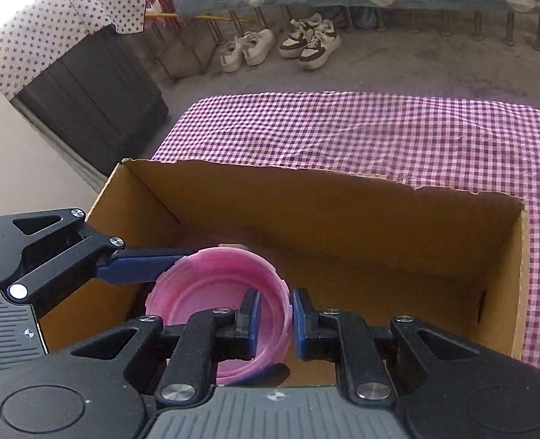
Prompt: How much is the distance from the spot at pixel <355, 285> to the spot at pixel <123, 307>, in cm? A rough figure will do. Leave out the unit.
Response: 21

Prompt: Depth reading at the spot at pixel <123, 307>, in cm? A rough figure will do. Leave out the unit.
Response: 28

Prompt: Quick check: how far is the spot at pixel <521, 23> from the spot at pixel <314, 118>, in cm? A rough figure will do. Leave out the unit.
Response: 124

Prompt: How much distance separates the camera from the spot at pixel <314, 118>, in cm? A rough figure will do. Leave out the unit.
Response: 37

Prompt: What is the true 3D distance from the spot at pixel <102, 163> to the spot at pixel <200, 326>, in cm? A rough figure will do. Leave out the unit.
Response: 116

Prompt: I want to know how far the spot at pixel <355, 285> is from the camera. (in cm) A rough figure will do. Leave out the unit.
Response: 25

